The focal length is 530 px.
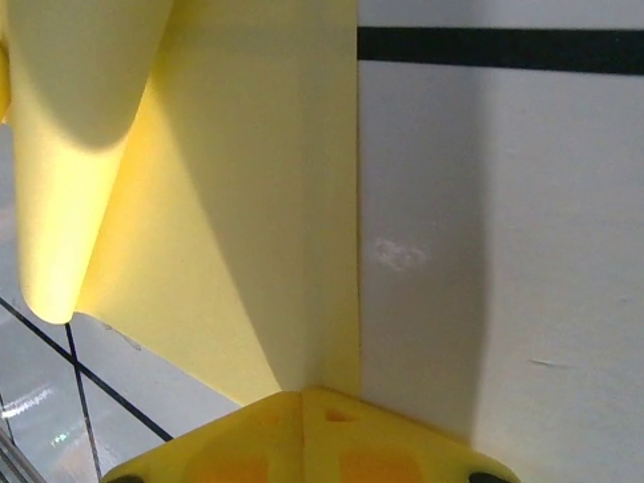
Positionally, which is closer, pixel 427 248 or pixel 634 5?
pixel 634 5

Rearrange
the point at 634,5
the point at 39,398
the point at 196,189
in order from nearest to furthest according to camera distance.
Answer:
the point at 634,5 → the point at 196,189 → the point at 39,398

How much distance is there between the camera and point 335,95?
0.228ft

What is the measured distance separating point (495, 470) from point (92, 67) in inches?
3.17

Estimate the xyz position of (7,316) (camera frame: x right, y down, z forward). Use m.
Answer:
(-0.125, 0.030, 0.202)

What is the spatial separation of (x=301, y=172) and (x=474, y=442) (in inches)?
1.77

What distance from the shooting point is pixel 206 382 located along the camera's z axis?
0.378 feet

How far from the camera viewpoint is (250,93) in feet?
0.260

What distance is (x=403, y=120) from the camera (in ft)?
0.212

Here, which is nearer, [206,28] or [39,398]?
[206,28]

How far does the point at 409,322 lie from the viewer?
0.075 meters

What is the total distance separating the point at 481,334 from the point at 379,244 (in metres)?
0.017

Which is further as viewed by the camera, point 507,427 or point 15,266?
point 15,266

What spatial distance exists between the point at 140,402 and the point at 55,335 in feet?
0.163

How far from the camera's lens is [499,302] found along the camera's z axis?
0.212 ft

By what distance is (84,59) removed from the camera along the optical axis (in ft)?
0.251

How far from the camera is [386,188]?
6.9 cm

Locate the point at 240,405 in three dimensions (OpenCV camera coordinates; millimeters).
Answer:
(-17, 34, 111)

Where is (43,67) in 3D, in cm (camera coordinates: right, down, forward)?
(-4.3, -2.7, 7.8)

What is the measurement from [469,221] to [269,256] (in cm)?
3.7

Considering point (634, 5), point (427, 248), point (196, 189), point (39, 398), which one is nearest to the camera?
point (634, 5)

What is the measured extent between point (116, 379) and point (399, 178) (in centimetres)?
11.8

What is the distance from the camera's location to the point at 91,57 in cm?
7.6
